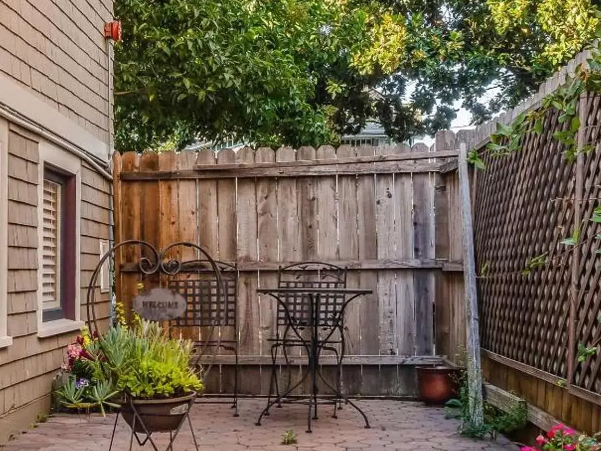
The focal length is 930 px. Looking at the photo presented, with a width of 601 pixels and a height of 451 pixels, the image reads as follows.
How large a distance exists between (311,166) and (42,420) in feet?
10.2

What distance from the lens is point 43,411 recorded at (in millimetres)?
5833

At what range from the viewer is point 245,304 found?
761cm

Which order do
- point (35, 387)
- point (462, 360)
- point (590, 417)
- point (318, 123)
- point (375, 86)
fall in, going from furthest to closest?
point (375, 86) → point (318, 123) → point (462, 360) → point (35, 387) → point (590, 417)

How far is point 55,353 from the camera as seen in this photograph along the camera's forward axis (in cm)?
609

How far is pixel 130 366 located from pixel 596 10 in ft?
43.2

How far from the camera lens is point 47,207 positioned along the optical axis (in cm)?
626

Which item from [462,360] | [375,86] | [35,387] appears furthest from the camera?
[375,86]

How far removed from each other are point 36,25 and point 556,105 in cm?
353

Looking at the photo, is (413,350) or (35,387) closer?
(35,387)

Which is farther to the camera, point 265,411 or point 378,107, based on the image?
point 378,107

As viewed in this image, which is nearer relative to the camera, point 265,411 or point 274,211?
point 265,411

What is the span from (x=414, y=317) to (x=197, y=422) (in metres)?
2.17

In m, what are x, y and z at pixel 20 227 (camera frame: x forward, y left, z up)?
(5.34, 1.66, -0.01)

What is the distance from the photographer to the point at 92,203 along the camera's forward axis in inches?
279

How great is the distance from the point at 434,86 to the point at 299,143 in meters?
6.19

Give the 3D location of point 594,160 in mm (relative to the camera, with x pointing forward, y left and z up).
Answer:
(4572, -1363, 296)

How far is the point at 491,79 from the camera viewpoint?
19.4m

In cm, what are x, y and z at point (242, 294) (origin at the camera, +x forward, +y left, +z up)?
(762, 49, -57)

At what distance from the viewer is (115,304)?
22.4ft

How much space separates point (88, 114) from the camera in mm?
7156

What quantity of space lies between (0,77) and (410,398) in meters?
4.15

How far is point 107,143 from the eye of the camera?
303 inches
